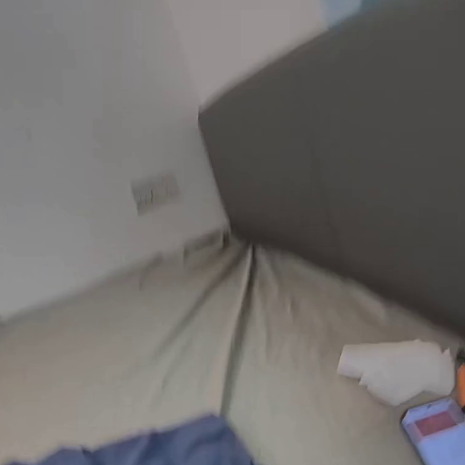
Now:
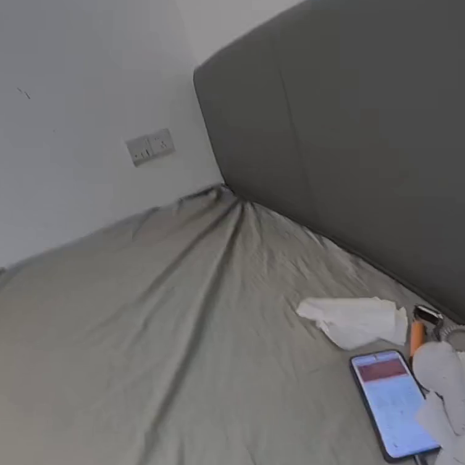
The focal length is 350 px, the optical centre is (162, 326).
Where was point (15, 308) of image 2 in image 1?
[15, 361]
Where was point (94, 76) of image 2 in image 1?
[97, 118]
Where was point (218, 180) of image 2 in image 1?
[224, 225]
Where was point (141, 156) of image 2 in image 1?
[145, 202]
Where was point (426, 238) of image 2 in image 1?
out of view
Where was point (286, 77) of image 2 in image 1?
[306, 113]
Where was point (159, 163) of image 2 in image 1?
[164, 209]
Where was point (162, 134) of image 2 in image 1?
[166, 179]
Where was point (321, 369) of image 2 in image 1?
[371, 427]
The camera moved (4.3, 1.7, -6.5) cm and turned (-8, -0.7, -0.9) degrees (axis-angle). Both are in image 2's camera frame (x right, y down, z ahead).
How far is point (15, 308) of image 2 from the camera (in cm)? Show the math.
Match in image 1: (15, 361)
Lens distortion: too large to triangulate
Estimated depth: about 100.9 cm
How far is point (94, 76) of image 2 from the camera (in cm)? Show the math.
Match in image 1: (97, 118)
Lens distortion: too large to triangulate
Estimated depth: about 111.3 cm
